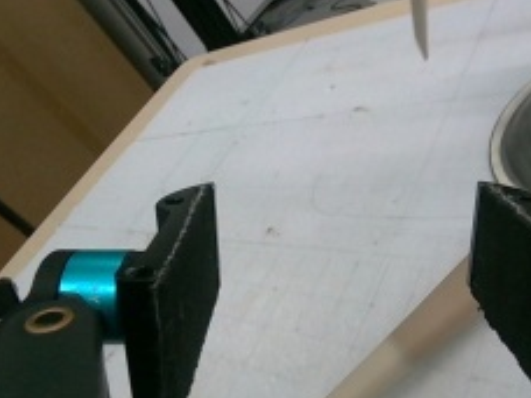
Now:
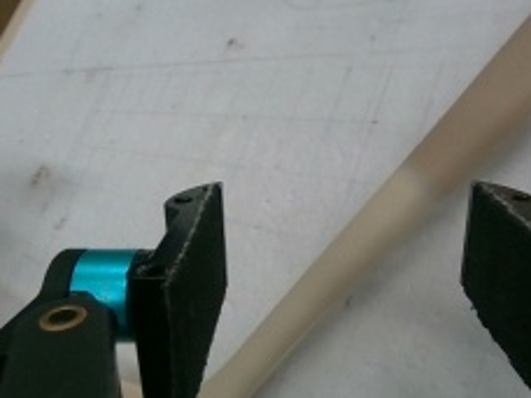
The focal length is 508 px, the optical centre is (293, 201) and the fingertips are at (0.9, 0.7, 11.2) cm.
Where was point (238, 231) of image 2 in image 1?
[262, 378]
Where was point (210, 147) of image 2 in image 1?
[245, 309]
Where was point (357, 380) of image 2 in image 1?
out of view
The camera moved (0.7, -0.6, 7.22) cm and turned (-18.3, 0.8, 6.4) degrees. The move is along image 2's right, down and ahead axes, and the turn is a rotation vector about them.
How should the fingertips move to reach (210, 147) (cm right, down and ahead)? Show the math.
Match in image 1: (245, 309)
Lens distortion: small
Corrected for the turn = (245, 309) rotated by (18.3, -0.8, -6.4) degrees = (242, 150)
Shift in x = 242 - 210 = 32 px
Pixels from centre = 242 - 293 = -51 px
Depth = (focal length * move right - pixels from centre * move ahead) / shift = (508 * 0.7 - (-51) * 7.22) / 32 = (355.6 - (-368.22)) / 32 = 723.82 / 32 = 22.6 cm
Right of the camera = (x - centre x) * depth / focal length = (210 - 293) * 22.6 / 508 = -3.7 cm
Down from the camera = (y - centre y) * depth / focal length = (147 - 201) * 22.6 / 508 = -2.4 cm
Offset = (right, down, depth) - fingertips = (-3.7, -2.4, 22.6) - (0.9, 0.7, 11.2) = (-4.6, -3.1, 11.4) cm
Between the fingers? no
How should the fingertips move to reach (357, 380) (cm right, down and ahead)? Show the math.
Match in image 1: out of view, so can't triangulate
Depth by eye ~ 15.0 cm
Right of the camera = (x - centre x) * depth / focal length = (357 - 293) * 15.0 / 508 = 1.9 cm
Down from the camera = (y - centre y) * depth / focal length = (380 - 201) * 15.0 / 508 = 5.3 cm
Offset = (right, down, depth) - fingertips = (1.9, 5.3, 15.0) - (0.9, 0.7, 11.2) = (1.0, 4.6, 3.8) cm
Between the fingers? no
